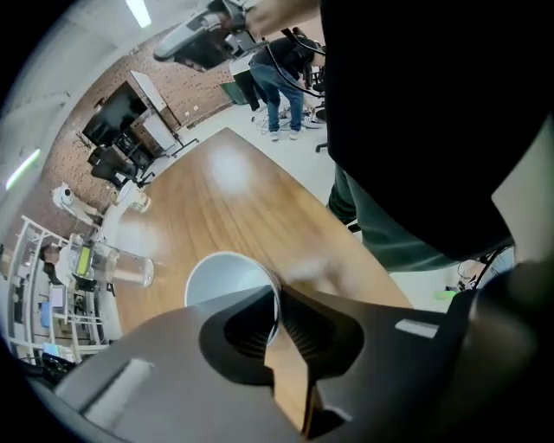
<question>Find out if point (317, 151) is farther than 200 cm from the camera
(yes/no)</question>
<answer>No.</answer>
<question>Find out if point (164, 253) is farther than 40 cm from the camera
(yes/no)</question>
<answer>No.</answer>
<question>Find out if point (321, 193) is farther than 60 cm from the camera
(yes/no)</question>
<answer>Yes.</answer>
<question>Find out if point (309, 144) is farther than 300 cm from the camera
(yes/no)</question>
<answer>No.</answer>
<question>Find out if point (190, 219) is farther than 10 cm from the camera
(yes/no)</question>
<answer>Yes.</answer>
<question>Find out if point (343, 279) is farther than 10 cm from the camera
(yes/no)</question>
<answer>Yes.</answer>
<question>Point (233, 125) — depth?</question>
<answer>The camera is 187.9 cm from point (233, 125).</answer>
